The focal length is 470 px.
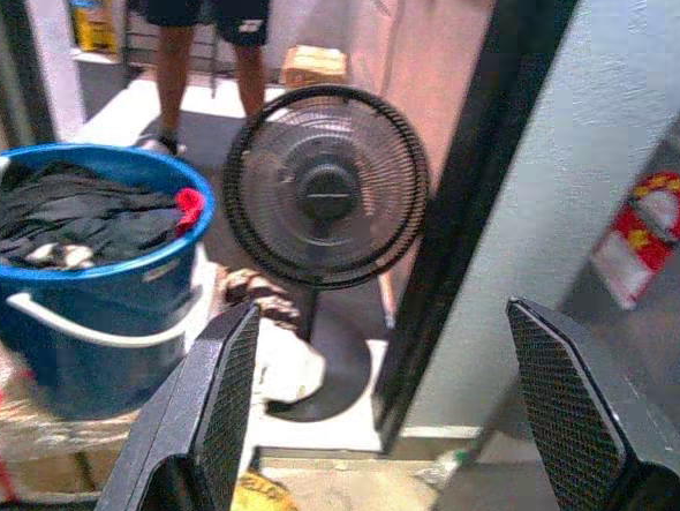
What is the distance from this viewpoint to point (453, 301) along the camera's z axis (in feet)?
2.35

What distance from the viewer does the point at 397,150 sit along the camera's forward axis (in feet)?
2.51

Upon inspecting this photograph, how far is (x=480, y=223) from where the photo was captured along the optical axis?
63.3 centimetres

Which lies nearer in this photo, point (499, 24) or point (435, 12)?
point (499, 24)

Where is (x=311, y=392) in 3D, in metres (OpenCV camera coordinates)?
(-0.059, 0.283, 0.962)

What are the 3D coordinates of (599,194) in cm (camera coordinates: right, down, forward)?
(34.9, -8.2, 62.8)

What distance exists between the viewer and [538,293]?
2.390ft

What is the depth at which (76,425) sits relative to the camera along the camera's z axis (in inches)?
24.27

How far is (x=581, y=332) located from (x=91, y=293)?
0.49m

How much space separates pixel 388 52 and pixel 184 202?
0.87m

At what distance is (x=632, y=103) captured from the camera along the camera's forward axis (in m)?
0.56

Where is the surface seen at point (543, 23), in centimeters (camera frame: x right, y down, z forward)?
(21.5, -24.4, 49.0)

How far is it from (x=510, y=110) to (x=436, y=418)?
58.7 cm

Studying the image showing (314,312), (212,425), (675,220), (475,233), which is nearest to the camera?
(212,425)

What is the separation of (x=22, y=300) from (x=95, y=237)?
10.9cm

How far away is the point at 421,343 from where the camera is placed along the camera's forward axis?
2.526 ft

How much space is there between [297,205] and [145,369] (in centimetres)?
34.7

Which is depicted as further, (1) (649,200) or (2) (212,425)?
(1) (649,200)

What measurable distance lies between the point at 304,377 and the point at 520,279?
0.48 m

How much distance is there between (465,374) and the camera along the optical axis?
0.82m

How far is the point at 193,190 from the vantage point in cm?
62.8

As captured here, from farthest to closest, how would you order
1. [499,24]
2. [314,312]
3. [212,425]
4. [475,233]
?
[314,312] → [475,233] → [499,24] → [212,425]

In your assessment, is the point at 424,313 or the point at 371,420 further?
the point at 371,420
